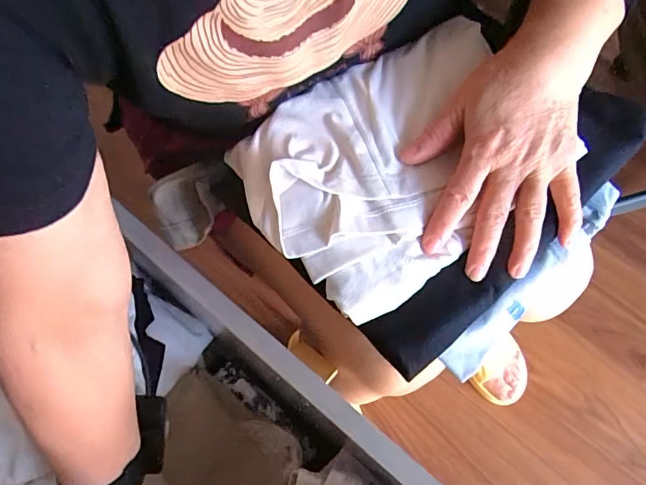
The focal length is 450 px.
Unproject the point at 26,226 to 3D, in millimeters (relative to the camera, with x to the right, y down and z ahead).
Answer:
(-155, -8, 249)

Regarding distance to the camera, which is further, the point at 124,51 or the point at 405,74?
the point at 405,74

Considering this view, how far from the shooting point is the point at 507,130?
285 millimetres

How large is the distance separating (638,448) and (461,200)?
0.632 m

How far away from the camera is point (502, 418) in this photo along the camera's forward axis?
683mm

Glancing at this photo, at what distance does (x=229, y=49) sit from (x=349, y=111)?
10.0 centimetres

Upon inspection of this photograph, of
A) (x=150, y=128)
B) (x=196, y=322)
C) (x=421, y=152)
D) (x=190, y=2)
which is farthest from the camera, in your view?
(x=196, y=322)

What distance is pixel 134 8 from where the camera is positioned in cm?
21.8

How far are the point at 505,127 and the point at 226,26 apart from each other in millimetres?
177

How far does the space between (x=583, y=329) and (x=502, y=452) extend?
0.270 meters

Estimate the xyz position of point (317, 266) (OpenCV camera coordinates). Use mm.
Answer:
(-3, 16, 286)

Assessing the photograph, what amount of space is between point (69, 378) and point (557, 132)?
1.181ft

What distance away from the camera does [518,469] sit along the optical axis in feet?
2.149

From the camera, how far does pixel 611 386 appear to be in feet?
2.300

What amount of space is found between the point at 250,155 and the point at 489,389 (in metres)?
0.560

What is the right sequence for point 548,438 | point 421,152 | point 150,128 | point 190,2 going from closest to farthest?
point 190,2 < point 421,152 < point 150,128 < point 548,438

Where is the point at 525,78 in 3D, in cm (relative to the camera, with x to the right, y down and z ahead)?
(12.8, -10.4, 28.1)

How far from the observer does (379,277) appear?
0.288 metres

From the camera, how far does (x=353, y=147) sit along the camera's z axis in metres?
0.320

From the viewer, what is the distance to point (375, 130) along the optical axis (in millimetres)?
324

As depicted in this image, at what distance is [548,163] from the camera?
291 mm

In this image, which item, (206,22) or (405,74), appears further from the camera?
(405,74)
